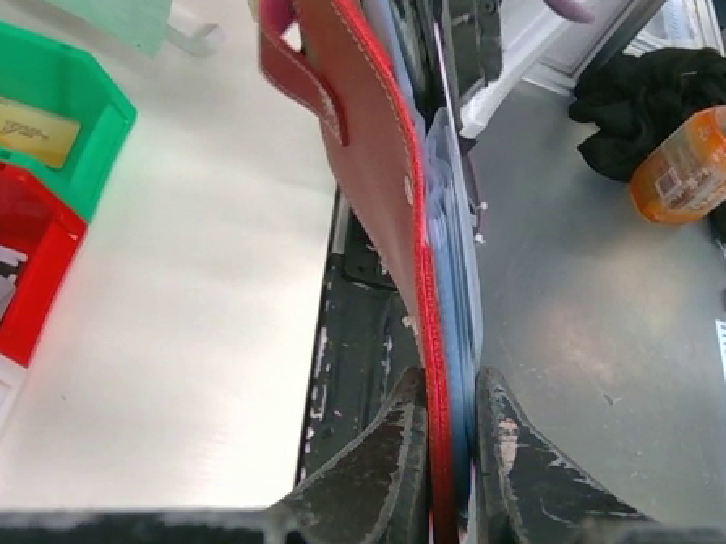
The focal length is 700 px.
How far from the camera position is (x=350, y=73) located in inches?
6.18

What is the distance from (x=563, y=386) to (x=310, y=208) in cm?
29.9

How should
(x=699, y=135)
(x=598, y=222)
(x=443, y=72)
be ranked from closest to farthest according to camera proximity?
(x=443, y=72)
(x=699, y=135)
(x=598, y=222)

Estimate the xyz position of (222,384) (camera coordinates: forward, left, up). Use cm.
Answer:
(56.9, 10.8, -8.9)

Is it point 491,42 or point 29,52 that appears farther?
point 29,52

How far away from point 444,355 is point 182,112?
0.61 metres

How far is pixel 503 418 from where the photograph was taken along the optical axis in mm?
111

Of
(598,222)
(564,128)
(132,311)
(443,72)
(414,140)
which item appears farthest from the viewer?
(564,128)

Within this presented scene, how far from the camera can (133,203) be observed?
2.033ft

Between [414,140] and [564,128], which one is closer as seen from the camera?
[414,140]

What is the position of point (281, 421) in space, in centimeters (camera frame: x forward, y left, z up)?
(56.8, 6.3, -11.9)

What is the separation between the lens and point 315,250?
0.66 metres

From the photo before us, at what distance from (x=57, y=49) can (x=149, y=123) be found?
10.1cm

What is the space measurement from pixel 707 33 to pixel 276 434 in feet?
3.25

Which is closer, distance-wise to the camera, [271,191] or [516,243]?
[271,191]

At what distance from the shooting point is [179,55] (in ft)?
2.33

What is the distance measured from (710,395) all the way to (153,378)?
56.9cm

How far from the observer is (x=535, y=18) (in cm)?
52.1

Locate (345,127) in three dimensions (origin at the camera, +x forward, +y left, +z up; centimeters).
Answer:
(16.5, 0.3, 3.3)

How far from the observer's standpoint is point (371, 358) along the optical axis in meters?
0.62

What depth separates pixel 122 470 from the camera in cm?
51.6

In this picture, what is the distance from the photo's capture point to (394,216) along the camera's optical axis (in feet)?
0.50

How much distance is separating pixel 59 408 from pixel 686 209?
2.202 feet
